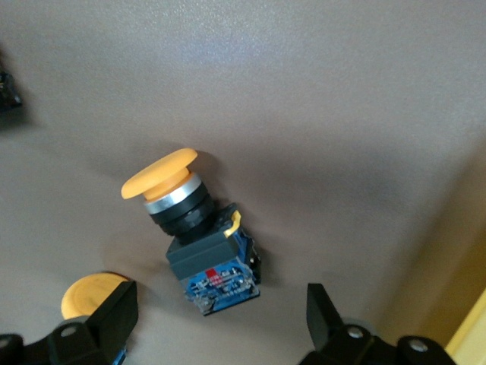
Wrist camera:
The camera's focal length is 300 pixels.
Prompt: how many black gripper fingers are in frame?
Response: Two black gripper fingers are visible along the bottom edge.

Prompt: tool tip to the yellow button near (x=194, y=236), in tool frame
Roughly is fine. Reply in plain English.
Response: 1 cm left, 4 cm up and 2 cm back from the fingertips.

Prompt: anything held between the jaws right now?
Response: No, the jaws are open with nothing held between them.

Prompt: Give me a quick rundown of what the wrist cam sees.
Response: A plain grey surface with a yellow-orange mushroom push button lying on its side near the middle, its black body and blue base visible. A second round yellow cap is partly hidden behind the black gripper finger at lower left, and another black finger is at lower right. There's a dark object cut off at the left edge and something yellow at the right edge.

